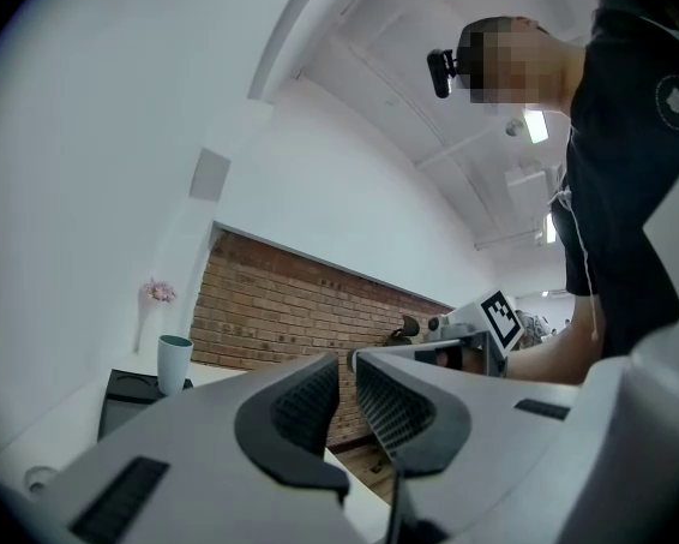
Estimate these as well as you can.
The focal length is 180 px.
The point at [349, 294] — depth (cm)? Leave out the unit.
128.6
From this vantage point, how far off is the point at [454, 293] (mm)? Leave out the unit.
2076
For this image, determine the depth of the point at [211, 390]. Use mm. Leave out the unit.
61
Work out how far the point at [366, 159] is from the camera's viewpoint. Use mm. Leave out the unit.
1407
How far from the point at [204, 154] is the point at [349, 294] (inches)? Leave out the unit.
45.2
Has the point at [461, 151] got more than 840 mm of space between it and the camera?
yes
